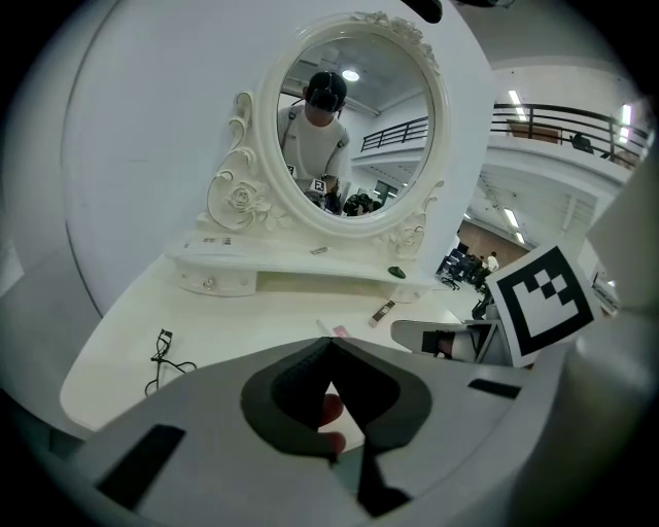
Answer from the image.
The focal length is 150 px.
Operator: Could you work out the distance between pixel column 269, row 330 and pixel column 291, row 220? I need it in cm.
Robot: 25.7cm
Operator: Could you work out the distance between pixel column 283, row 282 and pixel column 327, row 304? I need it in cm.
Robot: 12.9cm
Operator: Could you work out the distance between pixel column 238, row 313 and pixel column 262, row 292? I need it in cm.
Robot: 8.0cm
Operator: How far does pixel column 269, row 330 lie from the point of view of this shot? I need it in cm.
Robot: 25.8cm
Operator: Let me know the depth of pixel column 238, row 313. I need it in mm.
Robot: 266mm
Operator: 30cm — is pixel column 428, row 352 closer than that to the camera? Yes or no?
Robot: yes
